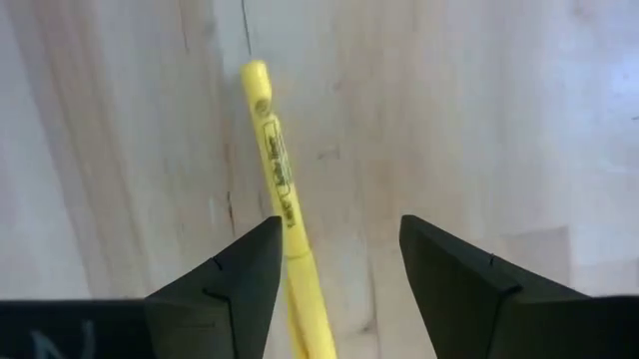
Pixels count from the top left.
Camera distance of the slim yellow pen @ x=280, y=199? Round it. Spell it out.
Twelve centimetres
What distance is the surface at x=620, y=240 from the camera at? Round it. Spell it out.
Fourteen centimetres
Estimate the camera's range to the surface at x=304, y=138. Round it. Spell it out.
Thirteen centimetres
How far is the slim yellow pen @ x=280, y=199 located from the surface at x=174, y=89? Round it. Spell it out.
Six centimetres
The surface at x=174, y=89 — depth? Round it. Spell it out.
Twelve centimetres
